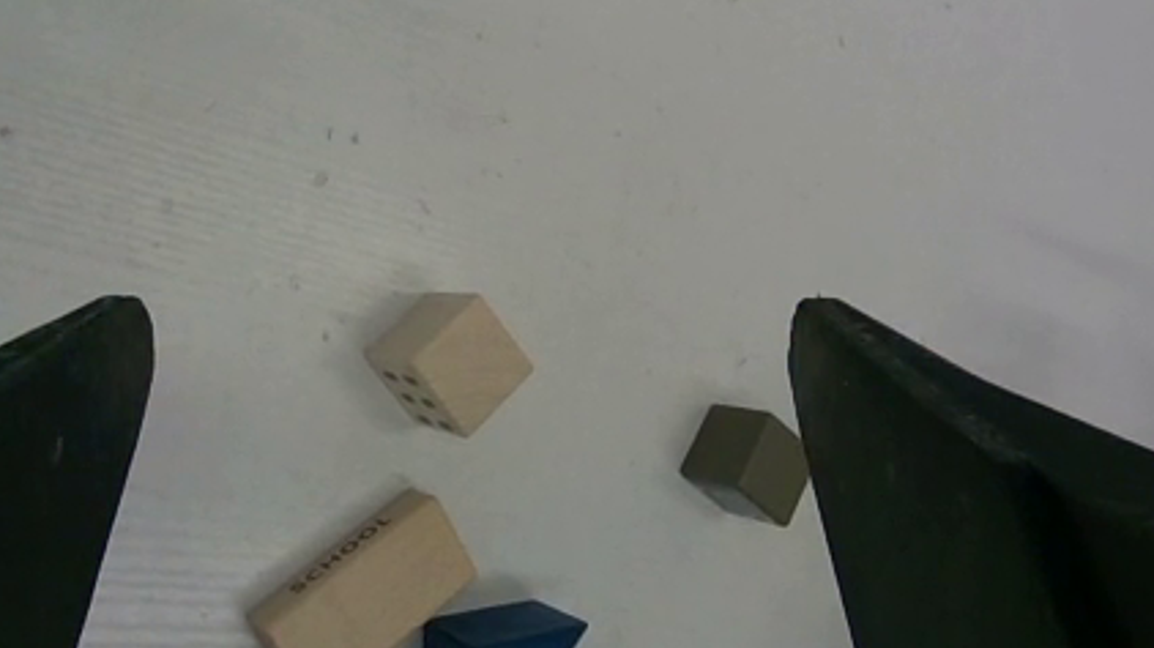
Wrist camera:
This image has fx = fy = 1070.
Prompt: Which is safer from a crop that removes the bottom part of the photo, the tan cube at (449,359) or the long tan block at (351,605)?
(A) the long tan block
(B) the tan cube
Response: (B) the tan cube

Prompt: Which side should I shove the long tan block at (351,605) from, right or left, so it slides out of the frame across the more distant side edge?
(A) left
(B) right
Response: (A) left

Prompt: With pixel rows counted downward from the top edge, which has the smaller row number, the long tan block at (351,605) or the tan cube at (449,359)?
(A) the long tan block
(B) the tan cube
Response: (B) the tan cube

